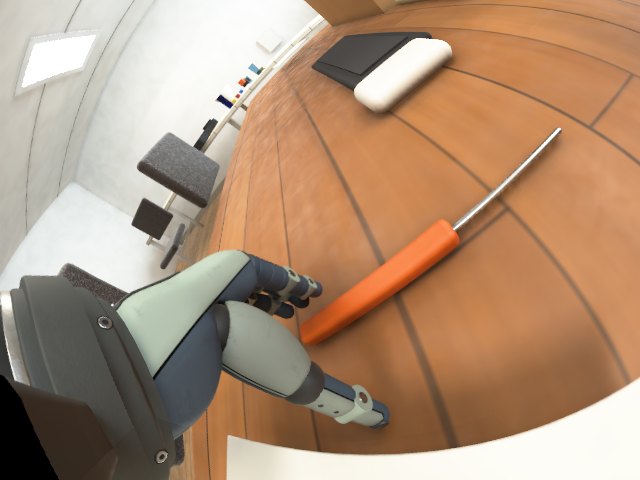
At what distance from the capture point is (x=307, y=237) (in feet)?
0.854

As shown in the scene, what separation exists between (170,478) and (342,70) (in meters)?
3.452

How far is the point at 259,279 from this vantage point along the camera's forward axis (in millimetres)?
128

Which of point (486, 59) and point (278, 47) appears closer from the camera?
point (486, 59)

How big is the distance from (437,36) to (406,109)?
181 mm

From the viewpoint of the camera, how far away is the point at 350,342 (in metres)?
0.165

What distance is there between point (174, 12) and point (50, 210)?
3.982 metres

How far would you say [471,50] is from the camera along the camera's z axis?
204 millimetres

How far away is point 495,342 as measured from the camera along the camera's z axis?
0.328ft

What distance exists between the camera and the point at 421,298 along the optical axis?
0.143 m

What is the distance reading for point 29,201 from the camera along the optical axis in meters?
2.049

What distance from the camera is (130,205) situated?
4277 mm

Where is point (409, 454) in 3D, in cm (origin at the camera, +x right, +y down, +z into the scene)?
(3.0, 7.2, 6.2)

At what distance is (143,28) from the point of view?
2288mm

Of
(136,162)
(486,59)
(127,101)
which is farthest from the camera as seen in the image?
(136,162)

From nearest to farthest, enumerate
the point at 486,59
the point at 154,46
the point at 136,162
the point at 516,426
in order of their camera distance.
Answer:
the point at 516,426
the point at 486,59
the point at 154,46
the point at 136,162

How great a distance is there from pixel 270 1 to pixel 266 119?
3.570 meters

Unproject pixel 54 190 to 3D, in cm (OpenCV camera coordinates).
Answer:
(-479.8, -89.4, 283.0)

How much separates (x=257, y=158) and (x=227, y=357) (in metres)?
0.550

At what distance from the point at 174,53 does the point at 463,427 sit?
453.4cm

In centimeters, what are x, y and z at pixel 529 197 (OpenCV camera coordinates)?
(12.3, -2.5, 11.5)

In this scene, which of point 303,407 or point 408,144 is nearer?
point 303,407

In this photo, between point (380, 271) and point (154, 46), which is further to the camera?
point (154, 46)
